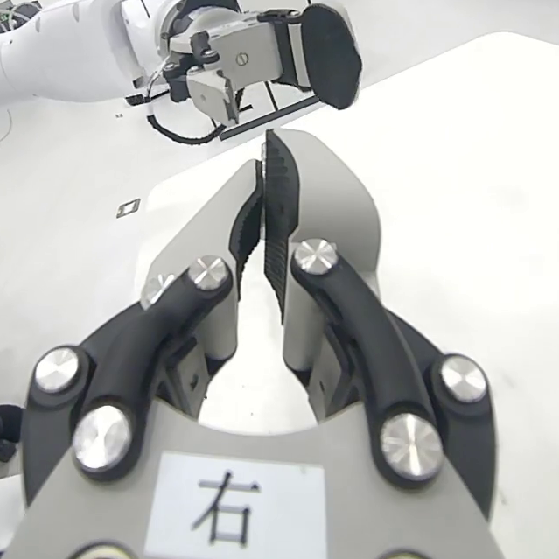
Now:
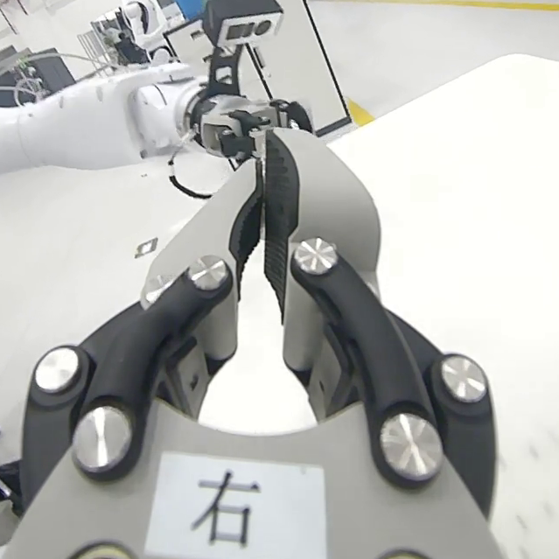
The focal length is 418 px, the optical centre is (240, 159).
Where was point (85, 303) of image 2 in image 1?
[66, 259]
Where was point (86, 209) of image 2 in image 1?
[68, 168]
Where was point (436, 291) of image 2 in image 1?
[413, 248]
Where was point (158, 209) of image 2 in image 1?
[140, 162]
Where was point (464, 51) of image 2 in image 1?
[454, 28]
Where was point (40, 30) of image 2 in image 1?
out of view
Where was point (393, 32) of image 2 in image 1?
[385, 5]
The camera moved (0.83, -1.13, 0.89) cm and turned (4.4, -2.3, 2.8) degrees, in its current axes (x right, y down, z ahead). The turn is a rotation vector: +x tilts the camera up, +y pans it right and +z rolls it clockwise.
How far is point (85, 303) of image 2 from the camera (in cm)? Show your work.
Same point in image 1: (66, 259)
Lens distortion: small
Corrected for the turn = (66, 259) rotated by (-4.4, 2.3, -2.8) degrees = (88, 300)
Parallax in x = 88 − 85 = 3 px, too small to triangulate
Depth by eye ≈ 197.0 cm
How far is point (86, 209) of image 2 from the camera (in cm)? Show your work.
Same point in image 1: (68, 168)
Lens distortion: small
Corrected for the turn = (68, 168) rotated by (-4.4, 2.3, -2.8) degrees = (88, 208)
Parallax in x = 88 − 86 = 2 px, too small to triangulate
Depth by eye ≈ 312.5 cm
